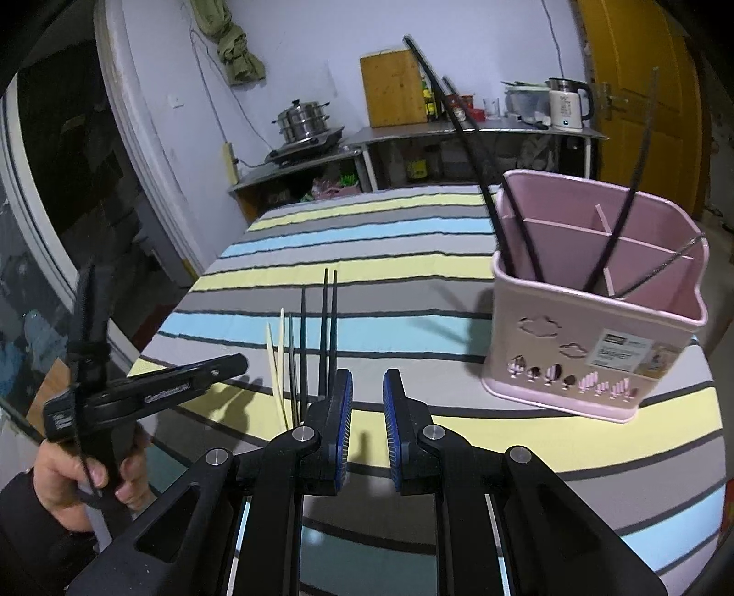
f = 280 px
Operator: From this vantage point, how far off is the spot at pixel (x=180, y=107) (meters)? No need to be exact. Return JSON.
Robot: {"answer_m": 0.87}
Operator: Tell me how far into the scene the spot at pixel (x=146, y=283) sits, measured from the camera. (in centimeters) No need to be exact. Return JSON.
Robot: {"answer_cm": 243}
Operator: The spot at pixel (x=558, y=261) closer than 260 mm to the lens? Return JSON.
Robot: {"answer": true}
